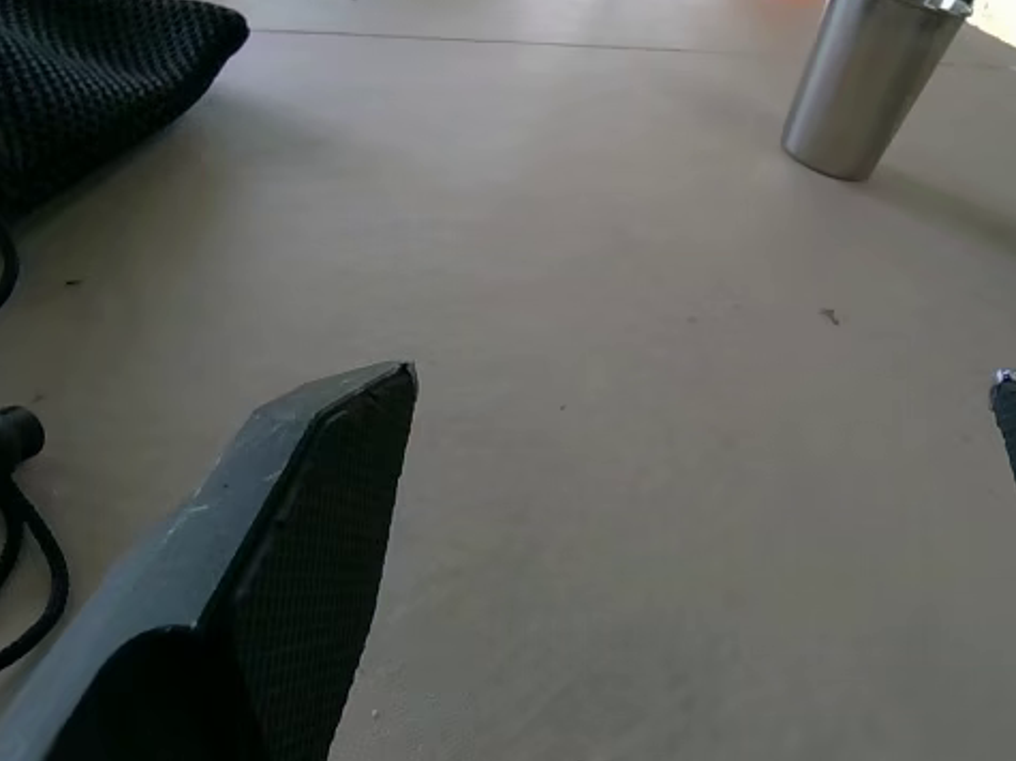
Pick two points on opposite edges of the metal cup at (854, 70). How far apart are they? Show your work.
True size: about 5.0 cm
Edges: (810, 53), (916, 95)
Size in the image = sqrt((916 - 810)^2 + (95 - 53)^2) = 114 px
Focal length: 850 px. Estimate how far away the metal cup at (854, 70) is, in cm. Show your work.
Depth = focal length * true size / size in the image = 850 * 5.0 / 114 = 37.3 cm
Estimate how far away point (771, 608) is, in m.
0.18
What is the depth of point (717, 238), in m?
0.31
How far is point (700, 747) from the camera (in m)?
0.15
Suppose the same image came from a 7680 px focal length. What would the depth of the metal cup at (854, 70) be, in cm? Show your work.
Depth = focal length * true size / size in the image = 7680 * 5.0 / 114 = 336.8 cm
